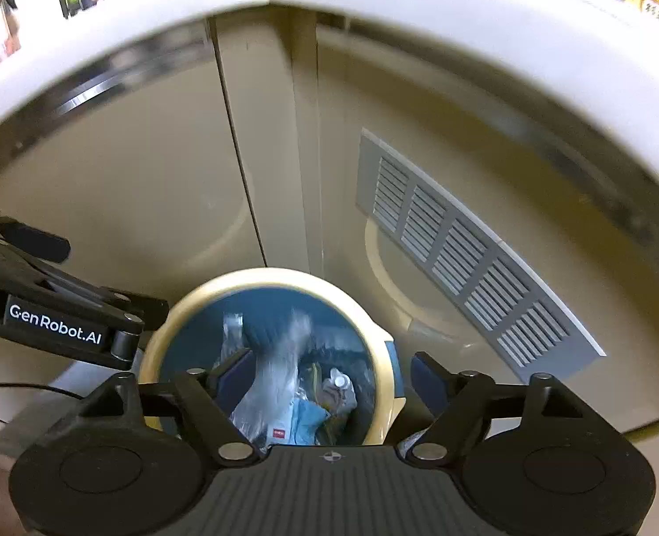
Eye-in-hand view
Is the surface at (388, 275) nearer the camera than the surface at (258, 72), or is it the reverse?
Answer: the surface at (258, 72)
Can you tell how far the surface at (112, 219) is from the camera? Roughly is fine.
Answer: approximately 10 inches
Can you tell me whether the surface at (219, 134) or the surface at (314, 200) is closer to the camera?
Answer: the surface at (219, 134)
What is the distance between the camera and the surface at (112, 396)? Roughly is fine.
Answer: approximately 3 inches
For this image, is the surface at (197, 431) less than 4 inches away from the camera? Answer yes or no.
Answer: yes
